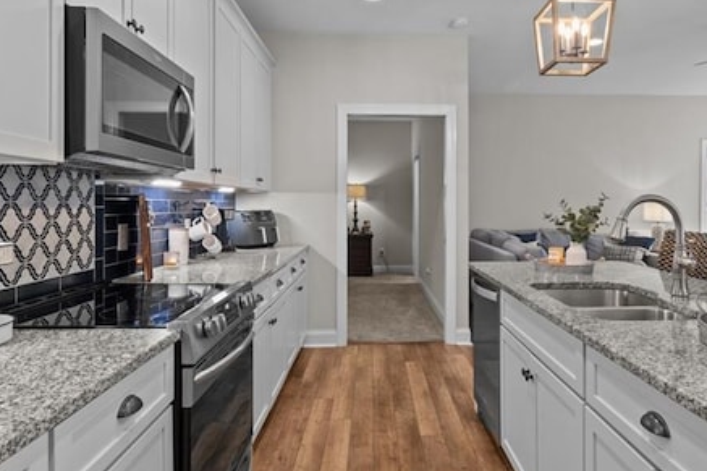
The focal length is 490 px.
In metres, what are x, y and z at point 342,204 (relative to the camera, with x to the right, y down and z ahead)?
(-0.09, -0.27, 4.30)

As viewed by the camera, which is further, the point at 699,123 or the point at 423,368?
the point at 699,123

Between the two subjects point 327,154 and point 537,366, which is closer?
point 537,366

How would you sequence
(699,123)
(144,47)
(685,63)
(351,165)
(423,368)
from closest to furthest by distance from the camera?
(144,47), (423,368), (685,63), (699,123), (351,165)

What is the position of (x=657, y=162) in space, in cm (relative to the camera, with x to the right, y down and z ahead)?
(432, -103, 674)

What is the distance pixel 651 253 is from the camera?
301cm

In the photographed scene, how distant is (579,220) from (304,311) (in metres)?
2.42

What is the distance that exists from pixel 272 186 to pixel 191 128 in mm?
2257

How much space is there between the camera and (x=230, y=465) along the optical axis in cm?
174

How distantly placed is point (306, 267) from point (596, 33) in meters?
2.76

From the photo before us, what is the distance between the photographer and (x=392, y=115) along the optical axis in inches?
171

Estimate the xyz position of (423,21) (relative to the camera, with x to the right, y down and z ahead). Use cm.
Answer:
(57, -172, 394)

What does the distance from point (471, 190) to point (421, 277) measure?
4.93ft

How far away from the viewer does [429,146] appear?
6.01 metres

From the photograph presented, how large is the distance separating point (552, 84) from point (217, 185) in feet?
16.2

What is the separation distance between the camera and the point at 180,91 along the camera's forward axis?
1965 millimetres

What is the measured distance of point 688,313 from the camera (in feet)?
4.75

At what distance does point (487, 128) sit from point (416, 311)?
2884 mm

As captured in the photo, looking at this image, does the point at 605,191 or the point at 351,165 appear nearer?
the point at 605,191

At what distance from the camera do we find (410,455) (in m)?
2.41

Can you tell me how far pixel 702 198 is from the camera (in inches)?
262

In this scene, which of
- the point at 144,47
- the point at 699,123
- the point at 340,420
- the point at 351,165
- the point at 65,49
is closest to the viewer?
the point at 65,49

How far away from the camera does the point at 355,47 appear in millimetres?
4283
